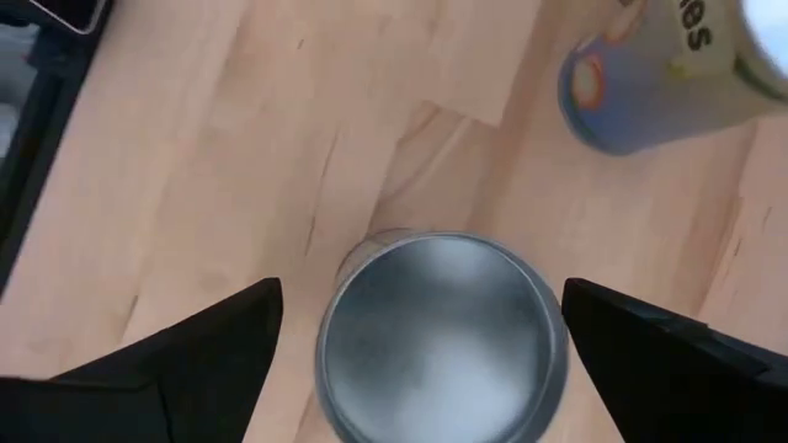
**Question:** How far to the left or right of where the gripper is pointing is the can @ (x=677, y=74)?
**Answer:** From here, 9.0 cm right.

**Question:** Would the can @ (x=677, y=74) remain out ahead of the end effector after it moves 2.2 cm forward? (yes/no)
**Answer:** yes

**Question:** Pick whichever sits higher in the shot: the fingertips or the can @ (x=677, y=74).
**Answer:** The can @ (x=677, y=74) is higher in the shot.

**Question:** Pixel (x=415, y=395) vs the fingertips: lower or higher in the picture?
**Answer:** Pixel (x=415, y=395) is lower in the picture.

